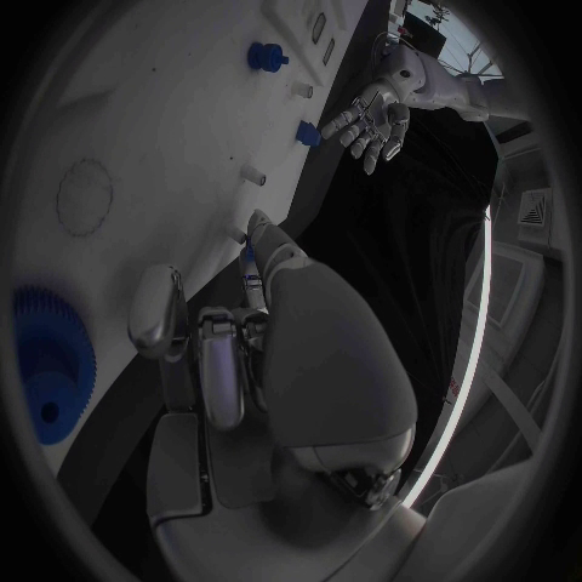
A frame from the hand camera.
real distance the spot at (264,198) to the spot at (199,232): 9.0 centimetres.
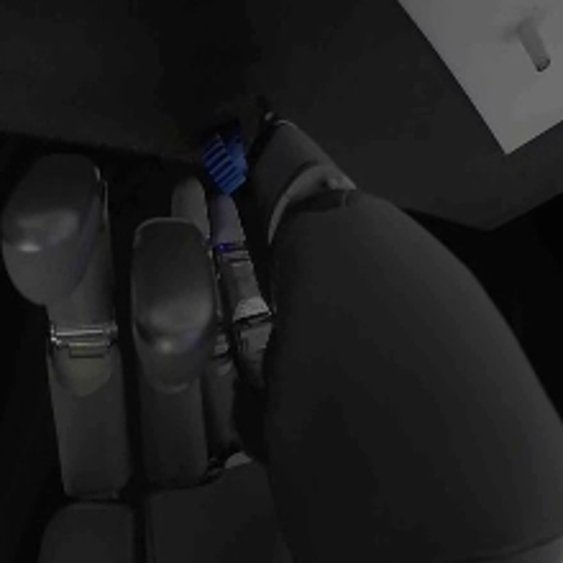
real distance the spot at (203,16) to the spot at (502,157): 28.7 centimetres.
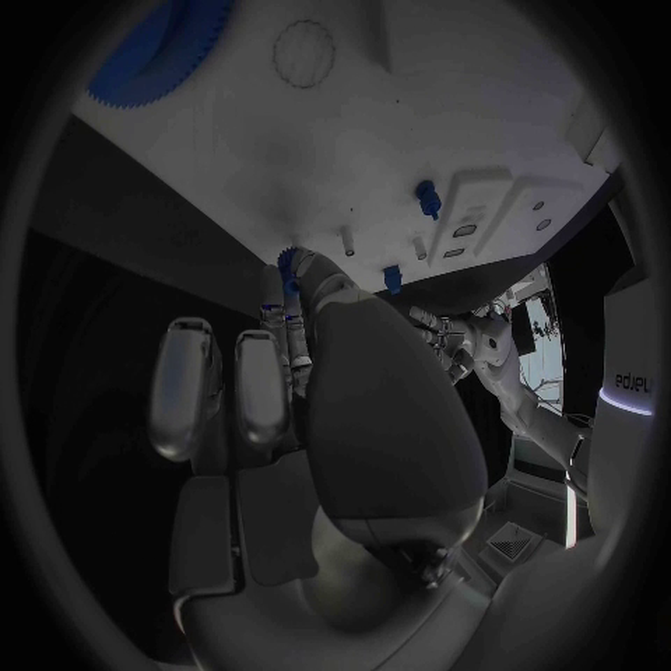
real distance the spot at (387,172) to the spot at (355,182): 2.1 centimetres.
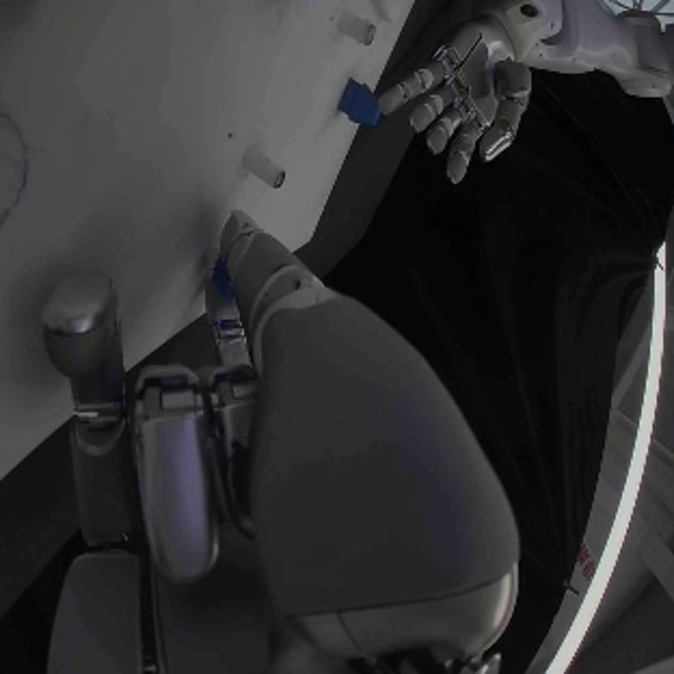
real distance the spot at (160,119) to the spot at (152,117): 0.3 centimetres.
